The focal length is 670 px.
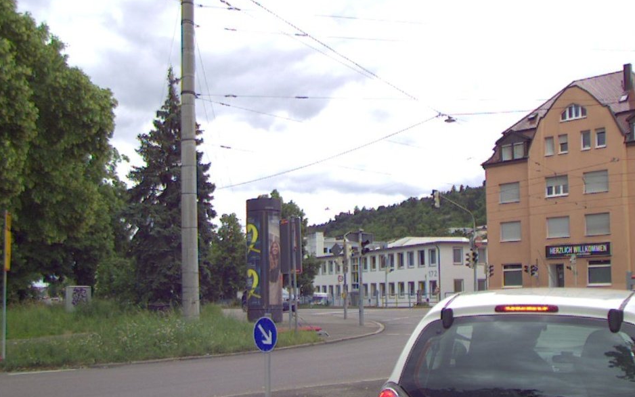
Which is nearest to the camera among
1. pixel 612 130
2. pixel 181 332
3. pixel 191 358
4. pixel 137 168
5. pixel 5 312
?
pixel 191 358

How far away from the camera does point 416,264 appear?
74653 millimetres

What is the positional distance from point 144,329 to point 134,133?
1742 cm

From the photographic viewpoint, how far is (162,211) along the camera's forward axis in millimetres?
30912

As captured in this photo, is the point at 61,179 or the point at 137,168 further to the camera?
the point at 137,168

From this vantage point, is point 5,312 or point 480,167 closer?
point 5,312

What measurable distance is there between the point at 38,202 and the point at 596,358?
18.1 meters

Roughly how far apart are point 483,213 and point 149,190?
3478 cm

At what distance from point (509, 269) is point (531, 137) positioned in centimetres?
1056

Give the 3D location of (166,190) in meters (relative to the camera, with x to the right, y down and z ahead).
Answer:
(-7.19, -0.35, 31.57)

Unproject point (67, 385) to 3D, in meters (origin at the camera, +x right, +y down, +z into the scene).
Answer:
(-3.89, 2.79, 10.00)

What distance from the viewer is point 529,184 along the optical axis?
55.8m

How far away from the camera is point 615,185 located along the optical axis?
51528 mm

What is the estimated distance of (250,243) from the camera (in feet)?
87.0

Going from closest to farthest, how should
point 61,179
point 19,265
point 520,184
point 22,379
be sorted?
1. point 22,379
2. point 61,179
3. point 19,265
4. point 520,184

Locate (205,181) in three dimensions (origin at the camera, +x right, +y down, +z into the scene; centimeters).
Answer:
(-567, -78, 3356)

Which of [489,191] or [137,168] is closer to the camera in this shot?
[137,168]

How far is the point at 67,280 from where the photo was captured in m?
32.1

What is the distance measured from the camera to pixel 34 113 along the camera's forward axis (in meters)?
18.6

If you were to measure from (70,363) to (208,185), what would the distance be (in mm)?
18447

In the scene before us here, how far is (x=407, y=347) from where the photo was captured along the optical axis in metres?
3.31

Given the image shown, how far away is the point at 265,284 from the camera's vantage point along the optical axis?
1031 inches

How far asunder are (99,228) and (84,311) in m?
9.74
